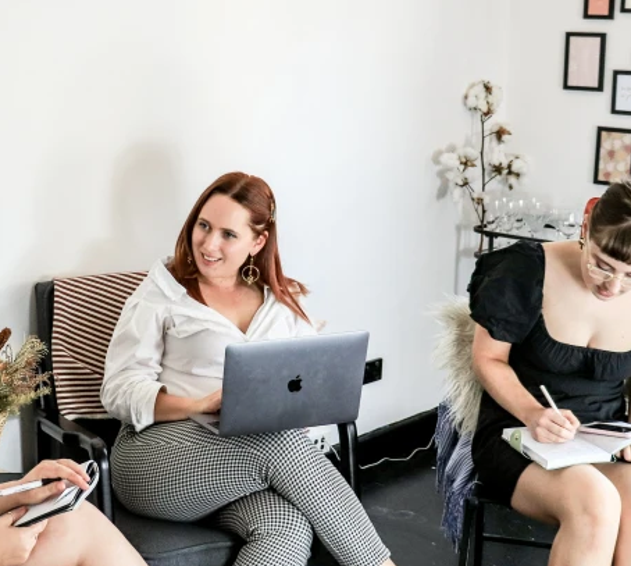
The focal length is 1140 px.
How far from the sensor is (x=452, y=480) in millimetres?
2721

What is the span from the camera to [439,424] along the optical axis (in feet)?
9.21

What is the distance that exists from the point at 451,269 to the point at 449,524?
1454 millimetres

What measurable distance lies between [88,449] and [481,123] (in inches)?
84.1

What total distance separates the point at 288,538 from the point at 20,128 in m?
1.13

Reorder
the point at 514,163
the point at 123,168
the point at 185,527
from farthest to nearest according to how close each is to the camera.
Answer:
the point at 514,163
the point at 123,168
the point at 185,527

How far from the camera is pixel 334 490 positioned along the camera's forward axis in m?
2.41

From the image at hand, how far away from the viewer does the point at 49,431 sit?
2.53 metres

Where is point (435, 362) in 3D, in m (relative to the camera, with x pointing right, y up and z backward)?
(0.30, -0.20, -2.81)

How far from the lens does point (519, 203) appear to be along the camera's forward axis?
3.94 m

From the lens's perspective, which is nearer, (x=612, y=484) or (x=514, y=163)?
(x=612, y=484)

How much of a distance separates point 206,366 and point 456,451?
64 centimetres

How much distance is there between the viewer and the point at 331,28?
11.0ft

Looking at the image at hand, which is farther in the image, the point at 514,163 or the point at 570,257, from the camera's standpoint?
the point at 514,163

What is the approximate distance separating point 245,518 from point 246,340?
47 centimetres

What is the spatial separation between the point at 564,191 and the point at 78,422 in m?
2.01

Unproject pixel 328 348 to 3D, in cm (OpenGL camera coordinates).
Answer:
(3, -14, -236)

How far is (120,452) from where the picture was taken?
8.35 ft

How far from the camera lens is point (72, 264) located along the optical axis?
2.81 m

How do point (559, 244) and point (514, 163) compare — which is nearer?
point (559, 244)

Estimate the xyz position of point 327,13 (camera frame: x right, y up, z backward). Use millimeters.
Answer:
(35, 788, -3322)

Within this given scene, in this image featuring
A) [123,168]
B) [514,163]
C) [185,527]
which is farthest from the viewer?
[514,163]

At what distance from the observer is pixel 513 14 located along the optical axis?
157 inches
